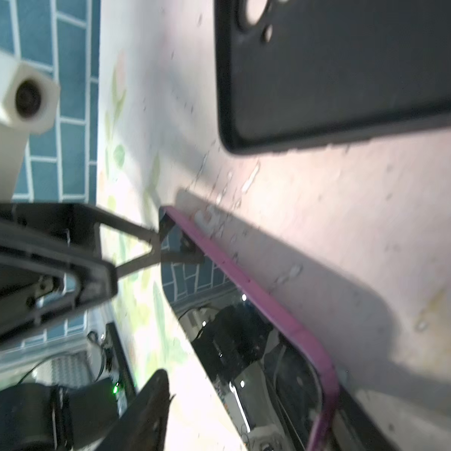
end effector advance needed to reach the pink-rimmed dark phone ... 0.4 in
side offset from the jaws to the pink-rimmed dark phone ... 0.5 in to the right
